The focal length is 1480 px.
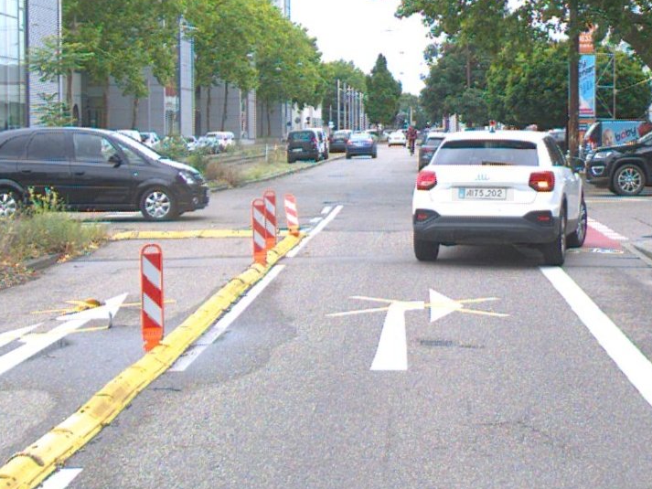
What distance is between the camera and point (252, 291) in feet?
51.6

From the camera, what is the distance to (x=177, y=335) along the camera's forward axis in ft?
36.8

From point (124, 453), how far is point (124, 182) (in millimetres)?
18558

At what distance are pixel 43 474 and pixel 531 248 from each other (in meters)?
11.0

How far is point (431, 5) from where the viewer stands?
1769 inches

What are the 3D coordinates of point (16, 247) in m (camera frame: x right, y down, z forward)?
(-3.75, 0.02, 18.33)

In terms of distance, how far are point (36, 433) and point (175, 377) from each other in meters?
2.85

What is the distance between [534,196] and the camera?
54.2 ft

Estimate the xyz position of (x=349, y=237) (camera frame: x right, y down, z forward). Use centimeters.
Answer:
(35, -10, 2176)

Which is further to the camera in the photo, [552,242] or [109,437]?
[552,242]

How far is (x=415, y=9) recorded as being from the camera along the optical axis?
147ft

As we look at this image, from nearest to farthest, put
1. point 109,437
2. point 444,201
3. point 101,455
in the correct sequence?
point 101,455 < point 109,437 < point 444,201

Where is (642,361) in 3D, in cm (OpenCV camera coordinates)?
(224, 79, 1038)

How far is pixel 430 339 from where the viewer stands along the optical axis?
37.5 feet

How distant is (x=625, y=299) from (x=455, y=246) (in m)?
3.59

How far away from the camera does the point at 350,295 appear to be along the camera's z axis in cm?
1438

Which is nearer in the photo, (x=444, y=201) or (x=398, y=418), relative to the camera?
(x=398, y=418)

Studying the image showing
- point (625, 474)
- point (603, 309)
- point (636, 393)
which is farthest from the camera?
point (603, 309)

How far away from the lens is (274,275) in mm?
16462

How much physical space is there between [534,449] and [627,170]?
25.5 metres

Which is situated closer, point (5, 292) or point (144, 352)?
point (144, 352)

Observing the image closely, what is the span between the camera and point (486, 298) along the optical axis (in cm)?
1412

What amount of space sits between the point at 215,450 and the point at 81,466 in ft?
2.18
